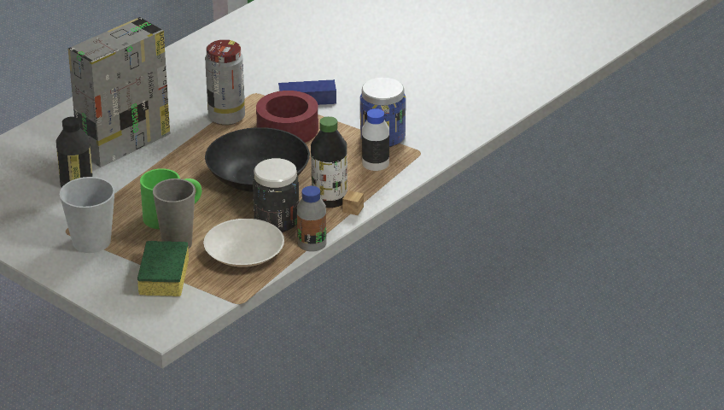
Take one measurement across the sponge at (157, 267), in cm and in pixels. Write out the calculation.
True size ~ 7.4 cm
Endpoints: (140, 267), (186, 269)
Size in pixels = sqrt((186 - 140)**2 + (269 - 267)**2) = 46 px
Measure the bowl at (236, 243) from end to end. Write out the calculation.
True size ~ 13.1 cm
Endpoints: (204, 243), (283, 243)
Size in pixels = 283 - 204 = 79 px
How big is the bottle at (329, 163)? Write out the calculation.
True size ~ 16.1 cm
Endpoints: (329, 116), (329, 207)
Size in pixels = 207 - 116 = 91 px
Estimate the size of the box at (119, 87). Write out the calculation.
True size ~ 22.8 cm
Endpoints: (114, 28), (126, 155)
Size in pixels = sqrt((126 - 114)**2 + (155 - 28)**2) = 128 px
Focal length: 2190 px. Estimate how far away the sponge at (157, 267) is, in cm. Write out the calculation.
Depth = focal length * true size / size in pixels = 2190 * 7.4 / 46 = 352.3 cm
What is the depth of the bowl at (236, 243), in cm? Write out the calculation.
Depth = focal length * true size / size in pixels = 2190 * 13.1 / 79 = 363.2 cm
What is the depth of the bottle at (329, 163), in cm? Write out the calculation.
Depth = focal length * true size / size in pixels = 2190 * 16.1 / 91 = 387.5 cm
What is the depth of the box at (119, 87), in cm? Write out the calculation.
Depth = focal length * true size / size in pixels = 2190 * 22.8 / 128 = 390.1 cm
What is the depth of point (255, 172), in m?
3.62
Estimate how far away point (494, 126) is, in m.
3.93
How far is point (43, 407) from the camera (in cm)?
437.2
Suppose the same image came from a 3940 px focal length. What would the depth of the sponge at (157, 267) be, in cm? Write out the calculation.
Depth = focal length * true size / size in pixels = 3940 * 7.4 / 46 = 633.8 cm
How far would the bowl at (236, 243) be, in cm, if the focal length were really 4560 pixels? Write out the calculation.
Depth = focal length * true size / size in pixels = 4560 * 13.1 / 79 = 756.2 cm
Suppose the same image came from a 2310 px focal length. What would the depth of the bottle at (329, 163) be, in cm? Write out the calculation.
Depth = focal length * true size / size in pixels = 2310 * 16.1 / 91 = 408.7 cm
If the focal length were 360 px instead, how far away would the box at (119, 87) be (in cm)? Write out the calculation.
Depth = focal length * true size / size in pixels = 360 * 22.8 / 128 = 64.1 cm
